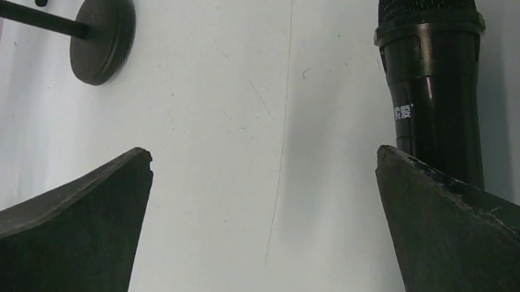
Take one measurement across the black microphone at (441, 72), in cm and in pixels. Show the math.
Actual size: about 4.0 cm
Endpoints: (385, 72), (477, 73)
Apparent size = sqrt((477 - 385)^2 + (73 - 72)^2) = 92 px
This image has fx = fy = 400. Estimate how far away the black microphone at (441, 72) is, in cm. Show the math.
Distance = focal length * actual size / apparent size = 400 * 4.0 / 92 = 17.4 cm
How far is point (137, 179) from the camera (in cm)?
13.0
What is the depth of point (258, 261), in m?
0.277
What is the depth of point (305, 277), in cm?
25.1
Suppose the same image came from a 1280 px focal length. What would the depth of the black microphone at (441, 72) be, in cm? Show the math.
Distance = focal length * actual size / apparent size = 1280 * 4.0 / 92 = 55.7 cm
